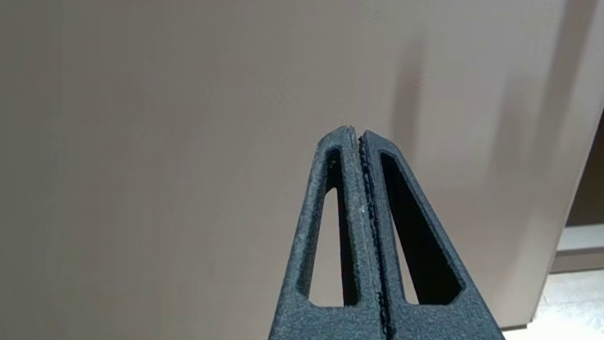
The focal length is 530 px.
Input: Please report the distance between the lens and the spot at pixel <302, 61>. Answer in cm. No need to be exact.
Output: 53 cm
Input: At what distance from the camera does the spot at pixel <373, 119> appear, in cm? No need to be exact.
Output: 58 cm
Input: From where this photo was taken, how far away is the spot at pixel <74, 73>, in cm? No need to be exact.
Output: 51 cm
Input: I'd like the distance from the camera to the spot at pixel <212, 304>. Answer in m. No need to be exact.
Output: 0.75 m
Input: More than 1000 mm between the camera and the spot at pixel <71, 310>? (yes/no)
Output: no
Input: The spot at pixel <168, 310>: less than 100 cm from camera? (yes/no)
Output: yes
